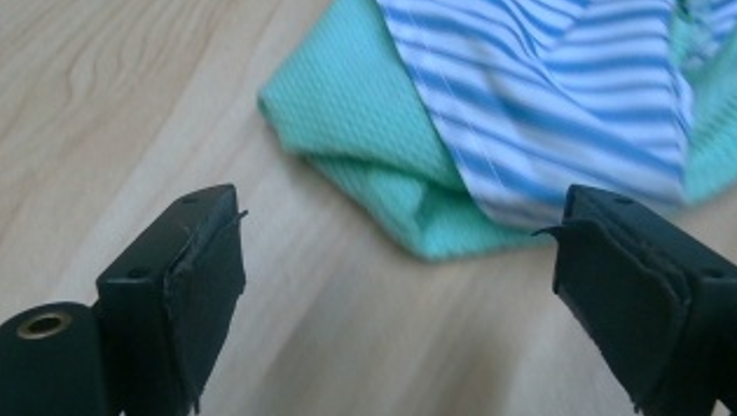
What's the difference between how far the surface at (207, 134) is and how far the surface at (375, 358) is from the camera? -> 3.1 cm
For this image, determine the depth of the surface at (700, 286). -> 6.8 cm
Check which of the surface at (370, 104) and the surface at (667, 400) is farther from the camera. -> the surface at (370, 104)
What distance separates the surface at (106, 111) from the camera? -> 15.4 cm
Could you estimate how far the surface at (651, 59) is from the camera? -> 13.9 cm
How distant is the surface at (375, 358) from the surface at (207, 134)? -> 8.2 cm
